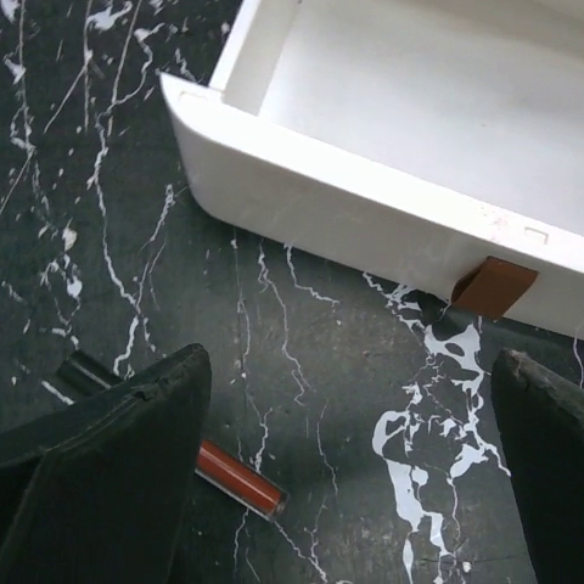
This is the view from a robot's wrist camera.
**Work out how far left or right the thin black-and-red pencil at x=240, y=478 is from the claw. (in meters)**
Around 0.04 m left.

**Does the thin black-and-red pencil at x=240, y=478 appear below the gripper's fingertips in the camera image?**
Yes.

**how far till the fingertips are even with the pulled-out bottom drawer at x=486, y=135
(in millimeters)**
Approx. 150 mm.

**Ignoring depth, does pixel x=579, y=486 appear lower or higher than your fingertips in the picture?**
In the picture, pixel x=579, y=486 appears lower than the fingertips.

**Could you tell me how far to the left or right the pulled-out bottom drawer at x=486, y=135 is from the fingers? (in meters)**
0.07 m right, roughly.

